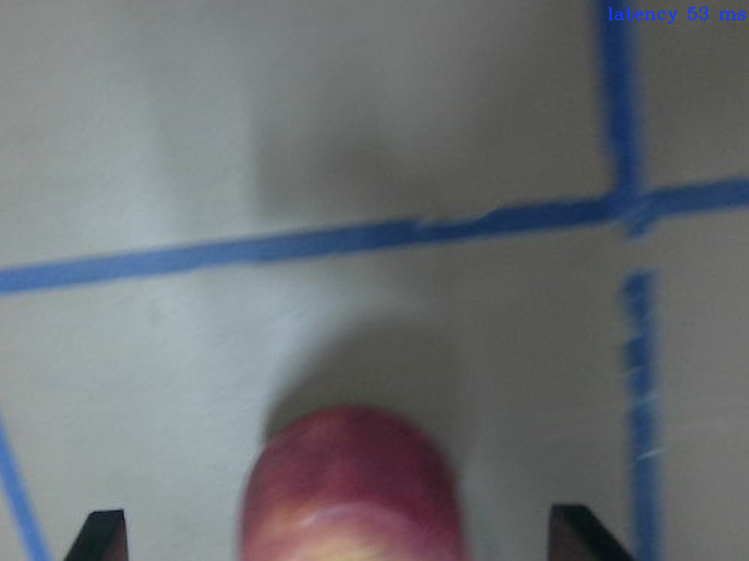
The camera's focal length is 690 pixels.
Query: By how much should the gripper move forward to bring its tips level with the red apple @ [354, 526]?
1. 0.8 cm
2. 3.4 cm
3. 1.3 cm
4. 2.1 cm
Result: 2. 3.4 cm
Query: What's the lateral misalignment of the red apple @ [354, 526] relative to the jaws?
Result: right by 0.8 cm
